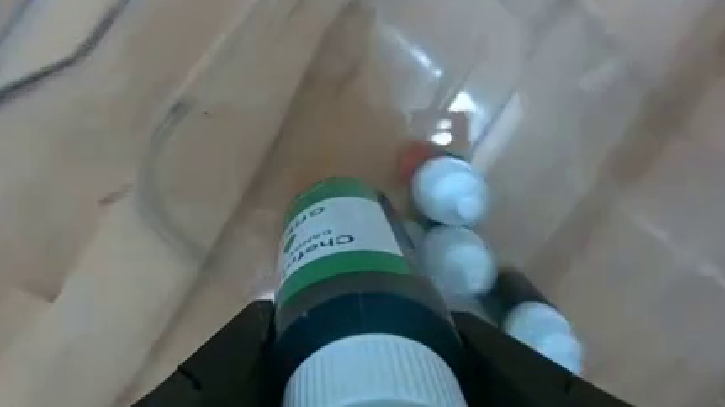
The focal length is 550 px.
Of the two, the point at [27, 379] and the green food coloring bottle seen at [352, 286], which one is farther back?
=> The point at [27, 379].
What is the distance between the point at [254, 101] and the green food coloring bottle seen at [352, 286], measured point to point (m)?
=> 0.10 m.
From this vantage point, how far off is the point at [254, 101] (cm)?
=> 17 cm.
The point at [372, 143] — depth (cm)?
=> 18 cm.
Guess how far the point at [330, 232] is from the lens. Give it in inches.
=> 4 in.
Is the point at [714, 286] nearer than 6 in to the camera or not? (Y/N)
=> N.
